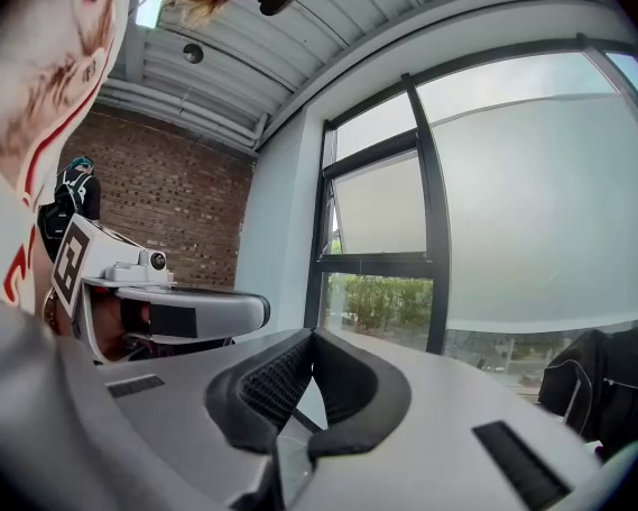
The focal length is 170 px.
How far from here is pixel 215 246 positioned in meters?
1.836

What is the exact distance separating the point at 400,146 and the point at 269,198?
1.237 metres

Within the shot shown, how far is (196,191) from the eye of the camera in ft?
5.372

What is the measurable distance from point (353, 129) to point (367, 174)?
562 mm

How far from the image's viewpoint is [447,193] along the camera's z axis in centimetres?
77.6

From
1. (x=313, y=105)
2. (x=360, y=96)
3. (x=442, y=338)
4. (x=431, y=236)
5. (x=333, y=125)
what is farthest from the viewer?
(x=333, y=125)

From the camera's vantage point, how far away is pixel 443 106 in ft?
2.486

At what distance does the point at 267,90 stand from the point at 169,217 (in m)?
1.812

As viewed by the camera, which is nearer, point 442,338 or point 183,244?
point 442,338

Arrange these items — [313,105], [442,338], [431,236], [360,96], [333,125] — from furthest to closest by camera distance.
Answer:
[333,125] > [313,105] > [360,96] > [431,236] > [442,338]

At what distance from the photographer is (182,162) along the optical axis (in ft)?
4.825

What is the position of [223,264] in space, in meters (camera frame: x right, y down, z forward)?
(-1.165, 0.124, 1.904)

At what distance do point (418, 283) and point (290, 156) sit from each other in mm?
1457

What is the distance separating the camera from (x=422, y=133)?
801 mm

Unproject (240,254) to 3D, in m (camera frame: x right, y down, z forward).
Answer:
(-0.967, -0.005, 1.965)

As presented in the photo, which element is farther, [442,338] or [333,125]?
[333,125]

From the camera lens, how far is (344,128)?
143.3 cm

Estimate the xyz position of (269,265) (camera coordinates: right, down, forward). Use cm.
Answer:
(-40.5, 8.6, 135.5)

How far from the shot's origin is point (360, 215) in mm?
1235

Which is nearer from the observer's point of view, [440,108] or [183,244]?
[440,108]

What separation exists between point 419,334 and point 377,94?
1.932 m

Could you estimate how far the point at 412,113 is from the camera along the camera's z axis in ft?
3.032

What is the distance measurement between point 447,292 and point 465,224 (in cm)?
37.6
